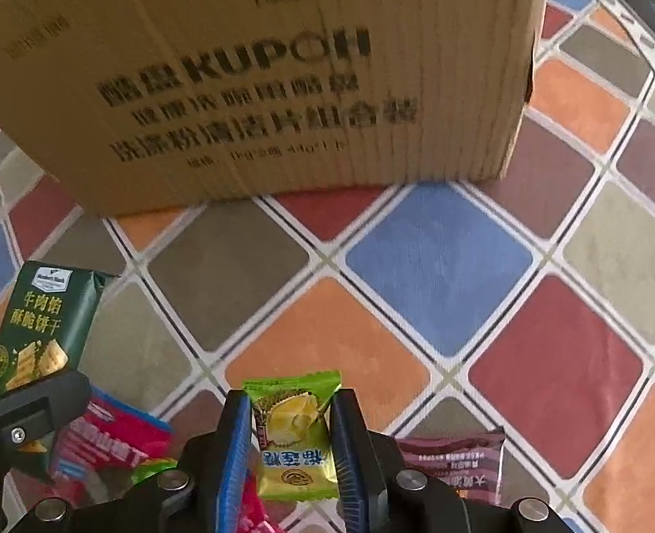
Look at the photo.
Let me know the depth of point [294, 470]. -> 0.112 m
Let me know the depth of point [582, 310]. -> 0.159 m
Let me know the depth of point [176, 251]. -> 0.205 m
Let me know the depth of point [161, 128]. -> 0.152 m
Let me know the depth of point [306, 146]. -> 0.168 m
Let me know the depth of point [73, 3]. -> 0.091 m
